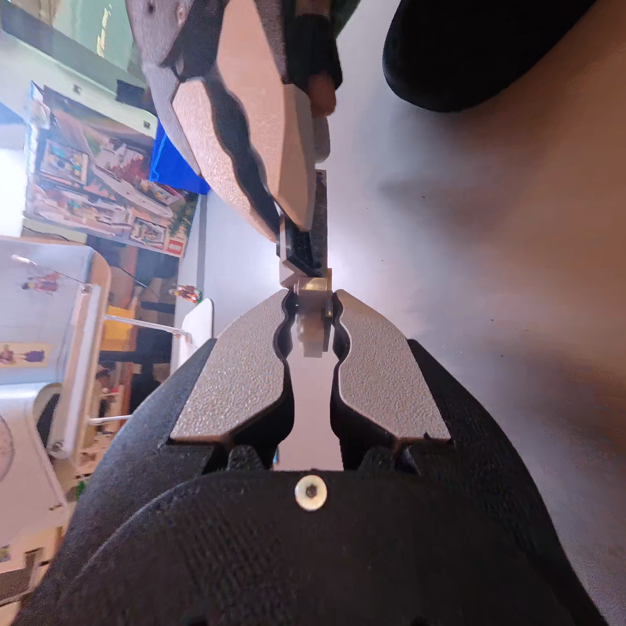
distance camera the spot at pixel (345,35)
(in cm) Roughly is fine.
27 cm
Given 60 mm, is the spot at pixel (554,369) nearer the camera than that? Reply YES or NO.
NO
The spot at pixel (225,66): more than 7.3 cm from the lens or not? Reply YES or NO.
YES
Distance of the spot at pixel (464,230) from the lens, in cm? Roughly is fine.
15 cm
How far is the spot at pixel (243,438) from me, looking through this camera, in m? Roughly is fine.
0.06 m
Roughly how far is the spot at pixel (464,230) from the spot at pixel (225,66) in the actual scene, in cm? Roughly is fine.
14 cm
